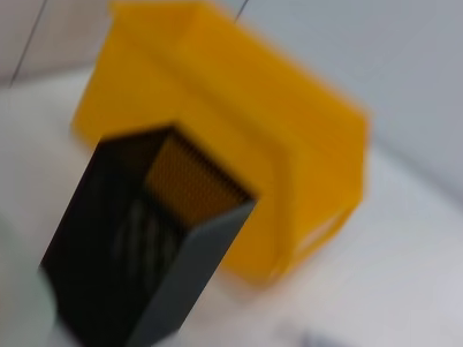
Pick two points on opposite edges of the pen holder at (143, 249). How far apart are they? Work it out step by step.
Real span ≈ 9.4 cm
Edges: (70, 201), (205, 285)
Span in the image = √((205 − 70)² + (285 − 201)²) = 159 px
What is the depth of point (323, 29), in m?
0.856
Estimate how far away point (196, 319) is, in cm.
45.4
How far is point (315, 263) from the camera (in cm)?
57.0
